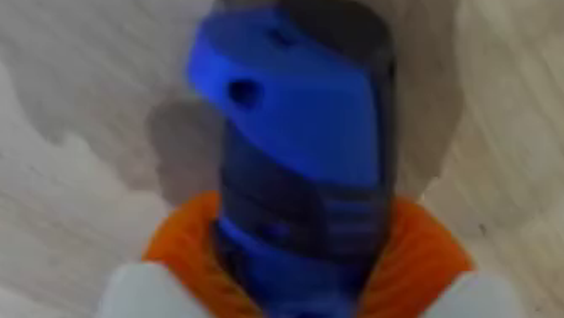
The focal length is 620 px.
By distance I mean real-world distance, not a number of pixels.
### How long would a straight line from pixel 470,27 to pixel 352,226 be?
Looks like 0.057 metres.

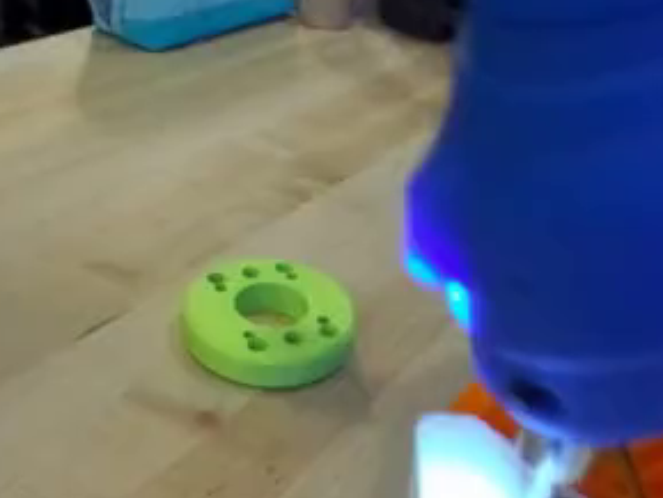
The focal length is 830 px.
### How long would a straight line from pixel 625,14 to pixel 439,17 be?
Looks like 0.806 metres.

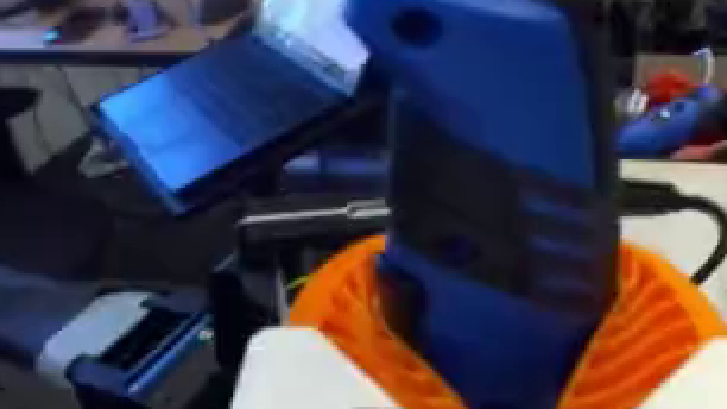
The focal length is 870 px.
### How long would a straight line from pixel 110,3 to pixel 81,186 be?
Looks like 1.023 metres.

